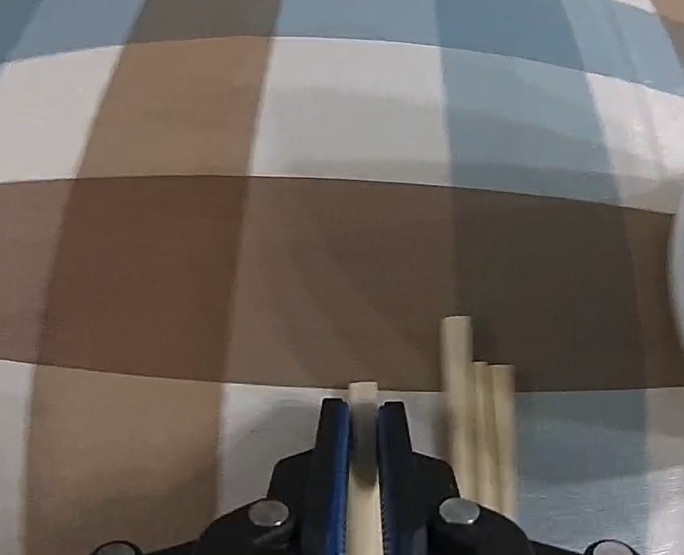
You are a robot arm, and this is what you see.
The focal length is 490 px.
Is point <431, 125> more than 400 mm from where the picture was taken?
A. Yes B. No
B. No
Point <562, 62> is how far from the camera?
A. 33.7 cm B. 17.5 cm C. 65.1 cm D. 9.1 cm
B. 17.5 cm
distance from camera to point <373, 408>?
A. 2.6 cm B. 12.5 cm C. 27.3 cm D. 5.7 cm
B. 12.5 cm
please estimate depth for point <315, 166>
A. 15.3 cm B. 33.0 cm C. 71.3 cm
A. 15.3 cm
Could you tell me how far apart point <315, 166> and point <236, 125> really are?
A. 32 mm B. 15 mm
A. 32 mm
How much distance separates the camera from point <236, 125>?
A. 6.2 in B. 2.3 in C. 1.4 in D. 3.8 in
A. 6.2 in
